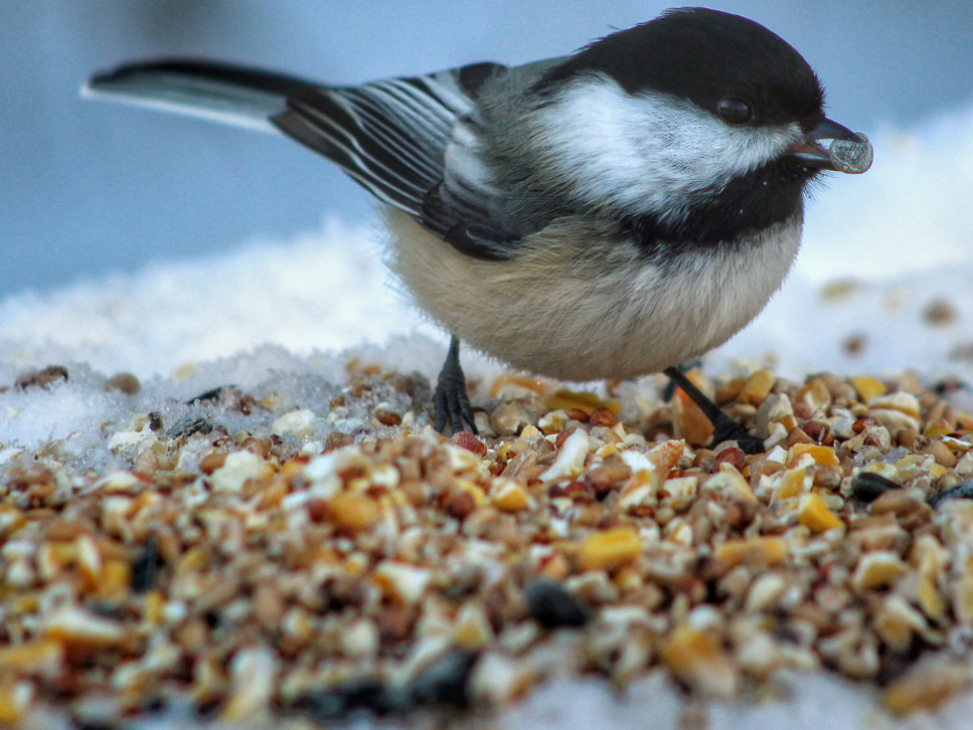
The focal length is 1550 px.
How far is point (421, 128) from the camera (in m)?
0.292
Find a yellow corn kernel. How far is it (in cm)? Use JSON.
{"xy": [752, 550], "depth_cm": 20.5}
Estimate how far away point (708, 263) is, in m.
0.248
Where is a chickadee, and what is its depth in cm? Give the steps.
Location: (567, 190)
Endpoints: (89, 93), (862, 169)
Size in the image = √((862 - 89)² + (169 - 93)²) = 777 px
Physical size ≈ 12.7 cm
Distance = focal length × physical size / size in the image = 1550 × 12.7 / 777 = 25.3 cm
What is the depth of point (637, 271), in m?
0.247
